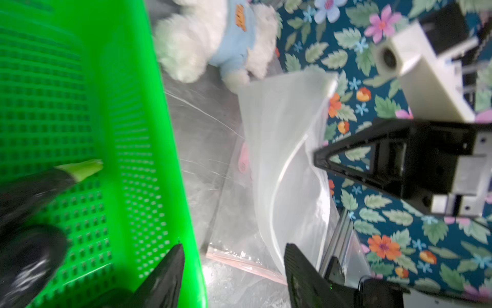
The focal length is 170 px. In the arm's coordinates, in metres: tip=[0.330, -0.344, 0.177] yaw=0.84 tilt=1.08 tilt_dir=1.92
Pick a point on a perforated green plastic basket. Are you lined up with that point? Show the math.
Perforated green plastic basket: at (127, 106)
Going straight down, the gripper lands at: (189, 248)
Offset right in the picture ≈ -0.063 m
Offset up in the picture ≈ 0.118 m
Picture right, in the arm's axes = (cos(yaw), sin(yaw)) = (cos(0.84), sin(0.84)) = (0.667, 0.745)
Picture up, in the arm's axes = (-sin(yaw), cos(yaw)) = (-0.745, 0.667)
Move = offset right × picture right + offset up × picture up = -0.063 × (0.667, 0.745) + 0.118 × (-0.745, 0.667) = (-0.130, 0.032) m
New position = tip + move = (0.330, -0.344) + (-0.130, 0.032) = (0.200, -0.312) m
Distance to move = √((-0.130)² + 0.032²) = 0.134 m
Lined up (within 0.02 m)? 0.134 ≥ 0.02, so no
